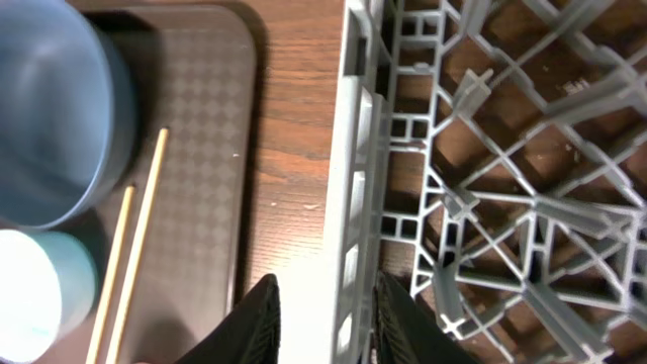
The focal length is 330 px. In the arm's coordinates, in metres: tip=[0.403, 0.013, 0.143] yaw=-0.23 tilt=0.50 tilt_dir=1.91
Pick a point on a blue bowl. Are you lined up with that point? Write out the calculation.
Blue bowl: at (68, 121)
Spot straight below the gripper: (368, 239)
Gap right in the image ≈ -0.313 m
Gap up in the image ≈ 0.089 m
Image right, in the arm's axes = (cos(yaw), sin(yaw)) = (cos(-0.23), sin(-0.23)) = (0.974, -0.228)
Image up, in the arm's axes = (-sin(yaw), cos(yaw)) = (0.228, 0.974)
Move = gap right * image right + gap up * image up = -0.313 * (0.974, -0.228) + 0.089 * (0.228, 0.974) = (-0.285, 0.158) m
Goal = tip + move = (0.403, 0.013) + (-0.285, 0.158) = (0.118, 0.171) m
Distance to move = sqrt((-0.285)^2 + 0.158^2) = 0.326 m
Lined up (within 0.02 m)? 0.326 >= 0.02, so no
